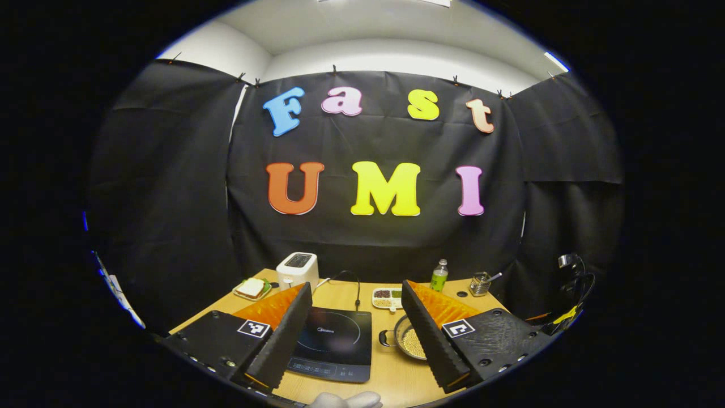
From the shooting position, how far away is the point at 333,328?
0.407 m

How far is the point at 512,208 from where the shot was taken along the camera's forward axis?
808mm

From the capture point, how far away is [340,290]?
702 millimetres

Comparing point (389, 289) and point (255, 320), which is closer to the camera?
point (255, 320)

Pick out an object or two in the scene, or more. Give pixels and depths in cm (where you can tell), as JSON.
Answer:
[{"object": "cooktop", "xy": [335, 343], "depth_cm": 33.9}, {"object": "pot", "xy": [410, 338]}]

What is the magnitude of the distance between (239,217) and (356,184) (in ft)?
2.259

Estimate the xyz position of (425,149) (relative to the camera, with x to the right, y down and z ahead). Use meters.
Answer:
(0.322, -0.327, 0.818)

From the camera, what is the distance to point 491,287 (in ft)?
2.746

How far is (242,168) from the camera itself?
84.7 centimetres

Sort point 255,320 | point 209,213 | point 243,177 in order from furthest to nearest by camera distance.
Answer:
1. point 243,177
2. point 209,213
3. point 255,320

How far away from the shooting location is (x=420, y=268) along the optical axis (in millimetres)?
858

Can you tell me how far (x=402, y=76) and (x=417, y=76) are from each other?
0.097 metres

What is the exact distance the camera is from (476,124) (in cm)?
78.3

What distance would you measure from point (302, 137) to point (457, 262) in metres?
1.107

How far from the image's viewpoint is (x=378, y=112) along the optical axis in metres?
0.807

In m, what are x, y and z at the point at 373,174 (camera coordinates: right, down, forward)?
(0.060, -0.173, 0.836)

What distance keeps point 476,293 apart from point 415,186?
62.4cm

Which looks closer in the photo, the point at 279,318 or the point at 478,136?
the point at 279,318
